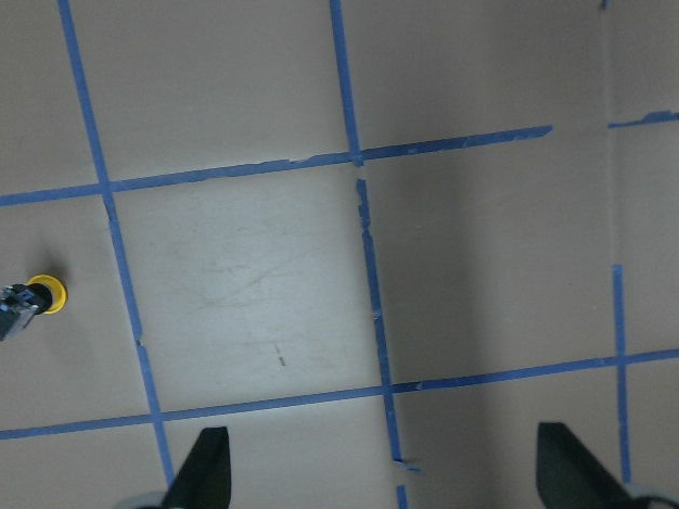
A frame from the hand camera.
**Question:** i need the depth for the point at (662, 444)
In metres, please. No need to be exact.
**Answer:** The point at (662, 444) sits about 0.53 m away.

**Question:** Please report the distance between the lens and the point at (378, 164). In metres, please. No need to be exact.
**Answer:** The depth is 0.47 m.

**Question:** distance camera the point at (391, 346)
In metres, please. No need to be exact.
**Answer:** Roughly 0.51 m from the viewpoint.

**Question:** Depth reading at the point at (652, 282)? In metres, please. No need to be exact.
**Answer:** Roughly 0.50 m from the viewpoint.

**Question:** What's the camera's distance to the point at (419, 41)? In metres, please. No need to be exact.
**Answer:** I'd estimate 0.45 m.

